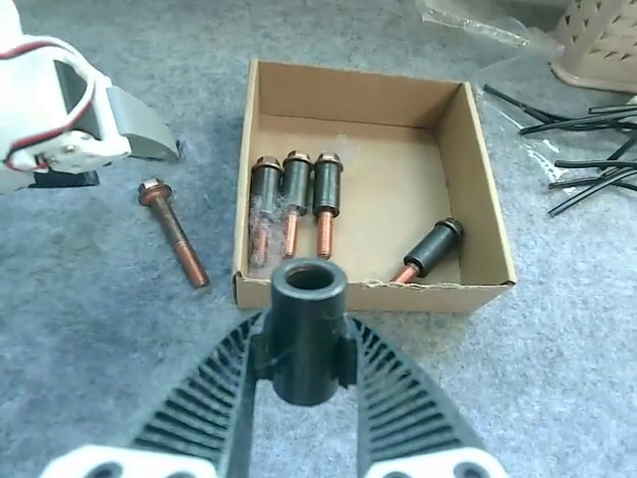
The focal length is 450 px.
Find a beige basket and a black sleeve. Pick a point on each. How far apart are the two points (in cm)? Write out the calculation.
Beige basket: pixel (599, 41), depth ≈ 37.5 cm
Black sleeve: pixel (307, 323), depth ≈ 10.8 cm
Offset in the image plane ≈ 29.6 cm
Depth offset = 37.5 - 10.8 = 26.7 cm
Total distance = √(offset in the image plane² + depth offset²) = √(29.6² + 26.7²) = 39.9 cm
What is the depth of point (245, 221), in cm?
24.1
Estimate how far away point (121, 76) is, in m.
0.330
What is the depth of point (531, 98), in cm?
39.6
